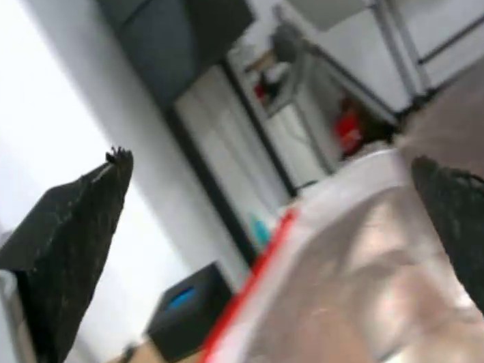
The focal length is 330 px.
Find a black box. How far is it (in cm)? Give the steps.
Position in the image: (190, 307)
Endpoints: (173, 286), (205, 338)
Apparent size = √((205 − 173)² + (338 − 286)²) = 61 px
True size ≈ 15.8 cm
Depth = focal length × true size / apparent size = 330 × 15.8 / 61 = 85.5 cm
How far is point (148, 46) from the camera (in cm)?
88.3
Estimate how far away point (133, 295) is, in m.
1.003
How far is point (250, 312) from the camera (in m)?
0.251
